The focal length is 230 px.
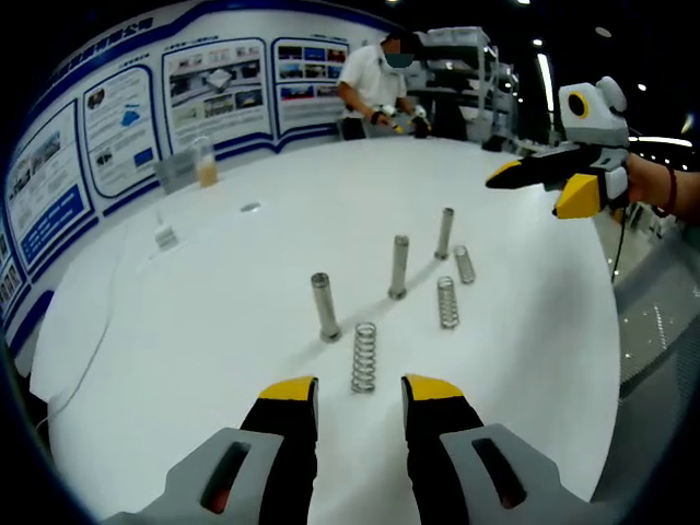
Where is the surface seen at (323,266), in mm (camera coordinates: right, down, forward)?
(-35, -2, 246)

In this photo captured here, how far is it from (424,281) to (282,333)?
14.0cm

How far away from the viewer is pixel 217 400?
0.125 meters

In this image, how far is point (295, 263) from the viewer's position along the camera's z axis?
0.833 feet

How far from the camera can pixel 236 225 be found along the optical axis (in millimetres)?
344

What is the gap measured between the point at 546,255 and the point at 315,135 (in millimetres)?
2486

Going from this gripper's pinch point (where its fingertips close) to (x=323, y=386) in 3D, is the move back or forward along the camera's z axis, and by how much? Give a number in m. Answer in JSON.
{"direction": "forward", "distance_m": 0.025}

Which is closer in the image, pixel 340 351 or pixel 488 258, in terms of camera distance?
pixel 340 351

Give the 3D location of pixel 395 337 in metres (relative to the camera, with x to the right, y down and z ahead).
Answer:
(0.031, 0.053, 0.171)

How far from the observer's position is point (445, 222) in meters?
0.223

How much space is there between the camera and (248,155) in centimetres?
181.3

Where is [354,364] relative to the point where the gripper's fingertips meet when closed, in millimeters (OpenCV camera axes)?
(-4, 9, 36)

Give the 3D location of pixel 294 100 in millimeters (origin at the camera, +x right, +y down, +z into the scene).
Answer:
(-600, -1655, 1791)

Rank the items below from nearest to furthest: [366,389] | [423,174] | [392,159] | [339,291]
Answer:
1. [366,389]
2. [339,291]
3. [423,174]
4. [392,159]

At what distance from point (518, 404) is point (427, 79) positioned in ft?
9.388

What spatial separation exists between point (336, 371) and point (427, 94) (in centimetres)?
279.0

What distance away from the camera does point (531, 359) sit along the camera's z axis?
137 millimetres

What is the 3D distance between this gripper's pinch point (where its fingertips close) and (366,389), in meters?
0.030

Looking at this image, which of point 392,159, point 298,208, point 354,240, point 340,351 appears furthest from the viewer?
point 392,159

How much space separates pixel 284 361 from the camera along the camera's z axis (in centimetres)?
15.6

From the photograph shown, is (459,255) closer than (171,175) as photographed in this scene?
Yes

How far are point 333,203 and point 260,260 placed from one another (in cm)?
17.7

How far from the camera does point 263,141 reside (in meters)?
1.830

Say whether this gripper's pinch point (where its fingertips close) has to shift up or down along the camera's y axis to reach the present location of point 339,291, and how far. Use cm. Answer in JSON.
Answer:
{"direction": "up", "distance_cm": 3.7}

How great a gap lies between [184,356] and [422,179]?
1.770 ft

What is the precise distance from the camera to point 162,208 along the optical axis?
525mm

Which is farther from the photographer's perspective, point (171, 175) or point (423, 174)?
point (171, 175)
